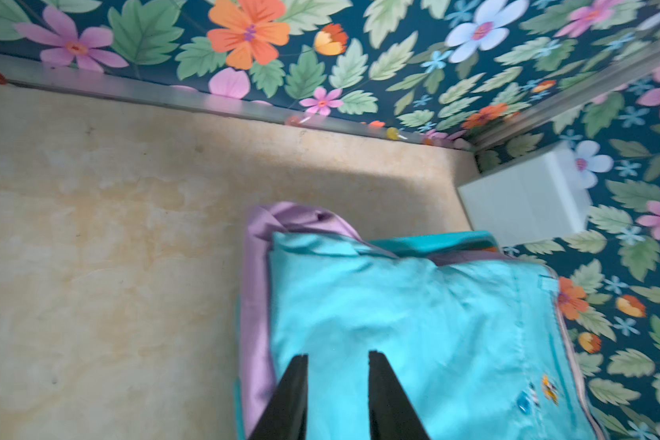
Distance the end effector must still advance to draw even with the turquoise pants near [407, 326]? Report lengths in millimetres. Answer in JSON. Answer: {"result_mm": 73}
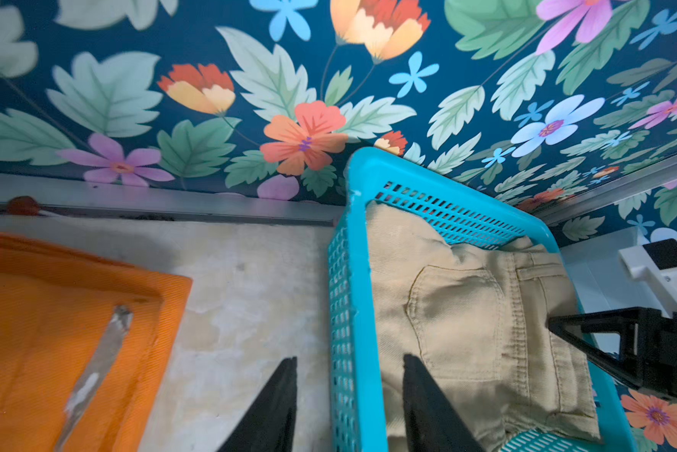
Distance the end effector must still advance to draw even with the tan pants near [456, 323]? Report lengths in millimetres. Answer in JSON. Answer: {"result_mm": 136}
